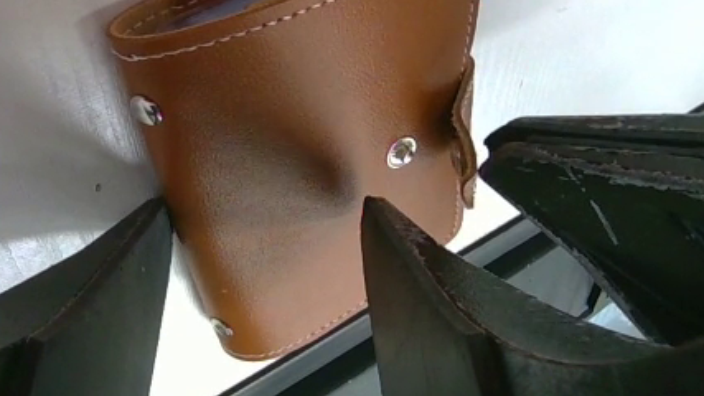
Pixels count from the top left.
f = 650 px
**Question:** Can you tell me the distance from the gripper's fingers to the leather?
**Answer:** 0.034 metres in a straight line.

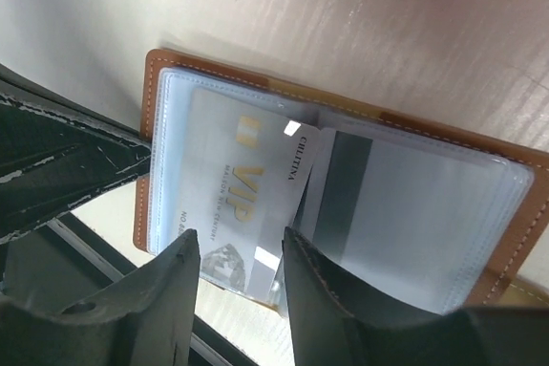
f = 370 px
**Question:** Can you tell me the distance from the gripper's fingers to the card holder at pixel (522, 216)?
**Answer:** 0.096 metres in a straight line.

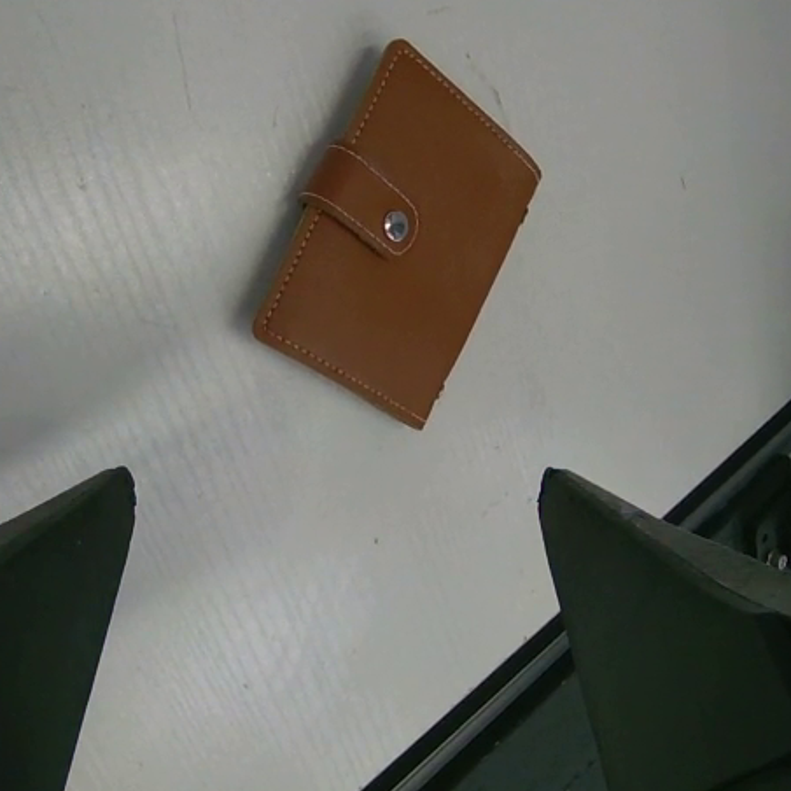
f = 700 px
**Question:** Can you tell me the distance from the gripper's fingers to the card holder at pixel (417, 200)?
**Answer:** 0.113 metres in a straight line.

